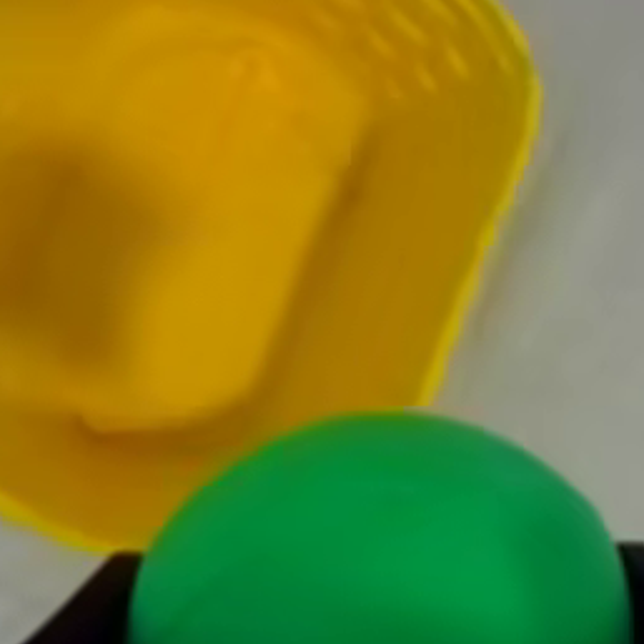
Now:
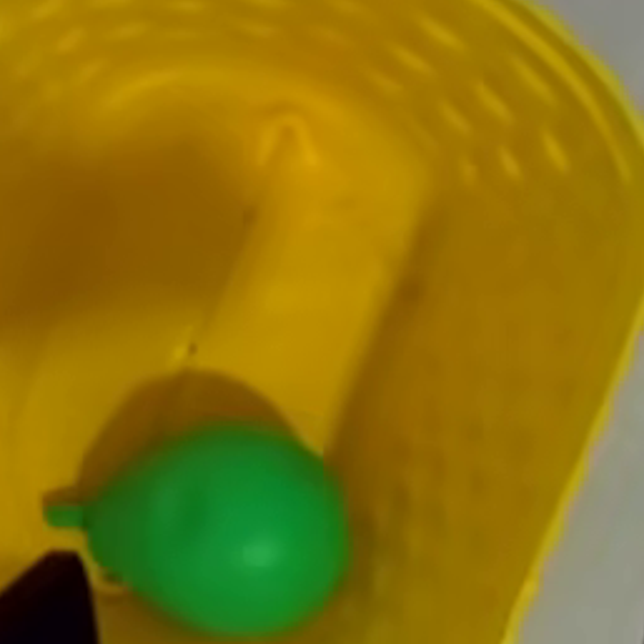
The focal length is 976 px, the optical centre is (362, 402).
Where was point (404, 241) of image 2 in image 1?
[345, 150]
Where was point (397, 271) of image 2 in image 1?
[338, 174]
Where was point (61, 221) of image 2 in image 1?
[71, 127]
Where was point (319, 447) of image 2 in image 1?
[272, 312]
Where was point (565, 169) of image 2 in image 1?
[462, 73]
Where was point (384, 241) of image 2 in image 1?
[328, 150]
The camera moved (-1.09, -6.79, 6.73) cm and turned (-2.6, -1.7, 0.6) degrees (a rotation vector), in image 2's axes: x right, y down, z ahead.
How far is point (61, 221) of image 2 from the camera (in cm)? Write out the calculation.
Match in image 1: (71, 127)
Lens distortion: too large to triangulate
Depth ~ 29.5 cm
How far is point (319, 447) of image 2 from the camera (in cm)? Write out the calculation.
Match in image 1: (272, 312)
Lens distortion: small
With the camera's turn undone = (272, 312) rotated by (2.6, 1.7, -0.6) degrees = (300, 268)
Disparity in y = 268 - 447 = -179 px
Pixels from centre = 268 - 402 = -134 px
Depth = (focal length * move down - pixels from centre * move ahead) / disparity = (976 * (-6.79) - (-134) * 6.73) / (-179) = (-6627.04 - (-901.82)) / (-179) = -5725.22 / (-179) = 32.0 cm
